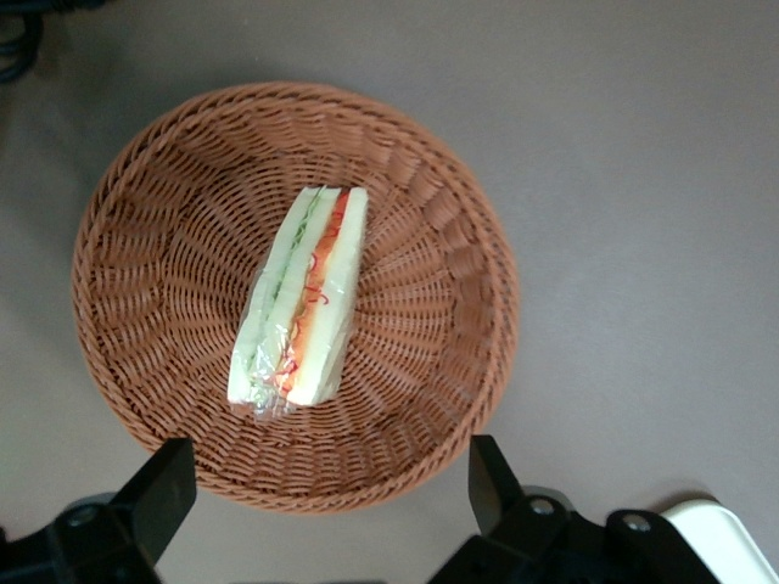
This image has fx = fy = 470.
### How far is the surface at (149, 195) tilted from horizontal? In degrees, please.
67

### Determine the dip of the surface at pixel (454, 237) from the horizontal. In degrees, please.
60

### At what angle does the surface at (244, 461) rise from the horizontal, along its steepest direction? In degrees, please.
57

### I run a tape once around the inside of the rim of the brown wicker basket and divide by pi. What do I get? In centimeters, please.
27.0

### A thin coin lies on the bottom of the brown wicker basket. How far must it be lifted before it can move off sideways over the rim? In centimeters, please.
5.0

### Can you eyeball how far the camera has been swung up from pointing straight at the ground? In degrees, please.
13

